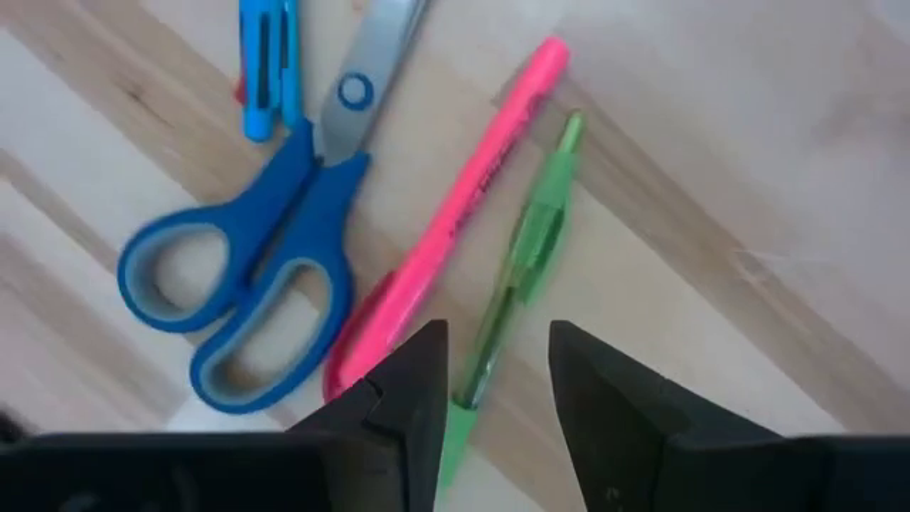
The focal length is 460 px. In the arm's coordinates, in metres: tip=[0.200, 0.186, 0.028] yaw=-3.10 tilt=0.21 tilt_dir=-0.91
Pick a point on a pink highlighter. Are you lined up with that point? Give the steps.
Pink highlighter: pixel (377, 324)
Going straight down, the gripper lands at: (505, 291)
Offset right in the picture ≈ -0.040 m
Offset up in the picture ≈ -0.010 m
Picture right, in the arm's axes = (cos(yaw), sin(yaw)) = (cos(-3.10), sin(-3.10)) = (-0.999, -0.042)
Picture up, in the arm's axes = (-sin(yaw), cos(yaw)) = (0.042, -0.999)
Move = offset right × picture right + offset up × picture up = -0.040 × (-0.999, -0.042) + (-0.010) × (0.042, -0.999) = (0.040, 0.012) m
New position = tip + move = (0.200, 0.186) + (0.040, 0.012) = (0.240, 0.198) m
Distance to move = √(0.040² + 0.012²) = 0.042 m
Lined up (within 0.02 m)? 0.042 ≥ 0.02, so no
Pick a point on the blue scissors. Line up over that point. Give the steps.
Blue scissors: pixel (299, 198)
Going straight down, the gripper lands at: (505, 291)
Offset right in the picture ≈ -0.067 m
Offset up in the picture ≈ 0.030 m
Picture right, in the arm's axes = (cos(yaw), sin(yaw)) = (cos(-3.10), sin(-3.10)) = (-0.999, -0.042)
Picture up, in the arm's axes = (-sin(yaw), cos(yaw)) = (0.042, -0.999)
Move = offset right × picture right + offset up × picture up = -0.067 × (-0.999, -0.042) + 0.030 × (0.042, -0.999) = (0.068, -0.027) m
New position = tip + move = (0.200, 0.186) + (0.068, -0.027) = (0.268, 0.159) m
Distance to move = √(0.068² + (-0.027)²) = 0.073 m
Lined up to begin with (within 0.02 m)? 0.073 ≥ 0.02, so no
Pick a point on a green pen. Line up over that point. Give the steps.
Green pen: pixel (535, 235)
Going straight down, the gripper lands at: (505, 291)
Offset right in the picture ≈ 0.009 m
Offset up in the picture ≈ 0.020 m
Picture right, in the arm's axes = (cos(yaw), sin(yaw)) = (cos(-3.10), sin(-3.10)) = (-0.999, -0.042)
Picture up, in the arm's axes = (-sin(yaw), cos(yaw)) = (0.042, -0.999)
Move = offset right × picture right + offset up × picture up = 0.009 × (-0.999, -0.042) + 0.020 × (0.042, -0.999) = (-0.008, -0.020) m
New position = tip + move = (0.200, 0.186) + (-0.008, -0.020) = (0.192, 0.166) m
Distance to move = √((-0.008)² + (-0.020)²) = 0.022 m
Lined up to begin with (within 0.02 m)? 0.022 ≥ 0.02, so no
